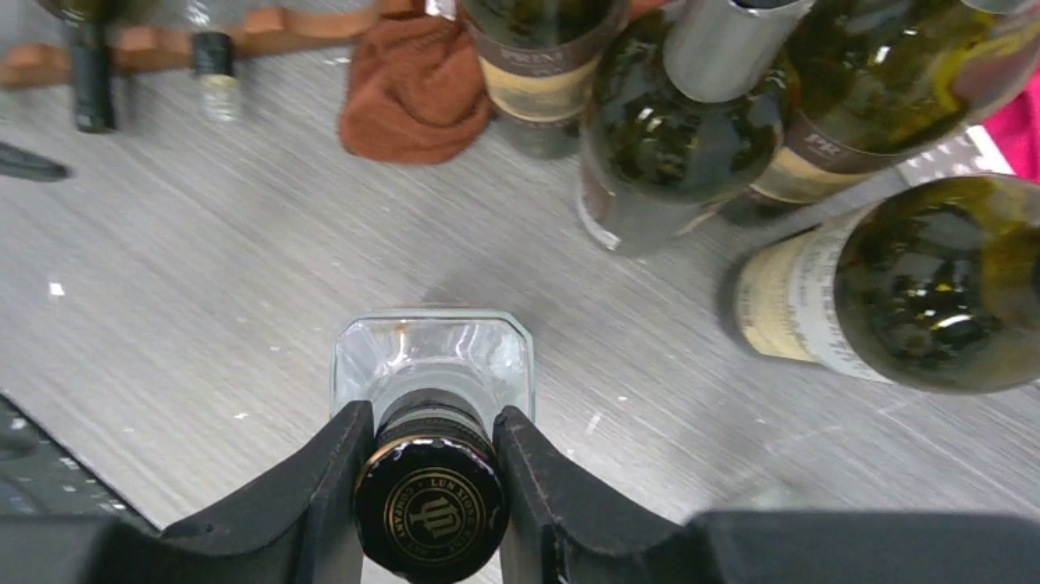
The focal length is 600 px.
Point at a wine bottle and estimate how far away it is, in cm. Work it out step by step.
Location: (890, 298)
Edge pixels: (887, 199), (887, 381)
Size in the image = 381 - 199 = 182 px
True size ≈ 6.3 cm
Depth = focal length · true size / size in the image = 600 · 6.3 / 182 = 20.8 cm
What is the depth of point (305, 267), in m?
0.442
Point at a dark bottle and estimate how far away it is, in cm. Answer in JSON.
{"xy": [542, 38], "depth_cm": 23.3}
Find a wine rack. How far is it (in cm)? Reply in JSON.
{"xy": [275, 31], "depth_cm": 40.1}
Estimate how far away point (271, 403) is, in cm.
44.9
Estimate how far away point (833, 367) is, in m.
0.248
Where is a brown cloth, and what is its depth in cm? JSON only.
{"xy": [415, 117], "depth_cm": 39.3}
